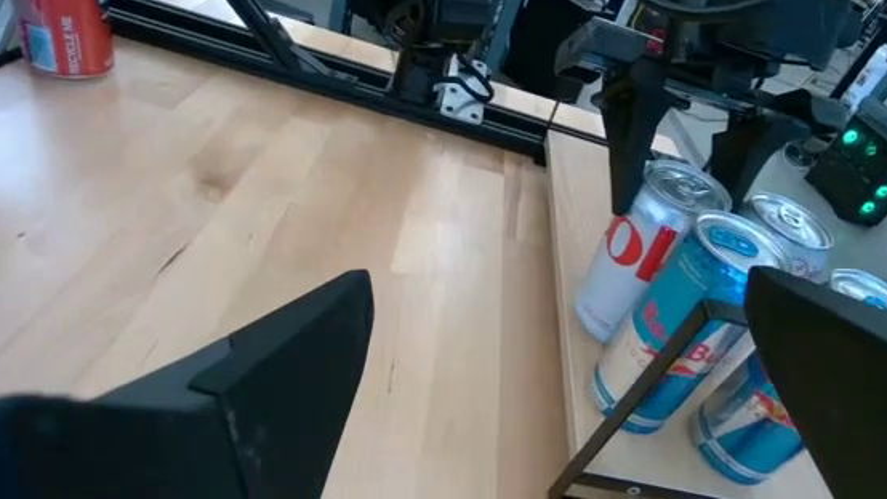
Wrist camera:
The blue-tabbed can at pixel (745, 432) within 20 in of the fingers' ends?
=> yes
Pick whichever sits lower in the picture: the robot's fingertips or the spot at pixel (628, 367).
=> The spot at pixel (628, 367) is lower in the picture.
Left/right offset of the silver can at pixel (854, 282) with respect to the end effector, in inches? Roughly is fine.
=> It's 7 in to the right.
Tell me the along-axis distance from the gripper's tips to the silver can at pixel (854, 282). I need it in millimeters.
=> Around 136 mm forward.
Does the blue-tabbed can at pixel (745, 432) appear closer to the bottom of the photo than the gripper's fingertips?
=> Yes.
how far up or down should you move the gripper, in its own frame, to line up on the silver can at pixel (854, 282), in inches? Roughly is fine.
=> Shift 3 in down.
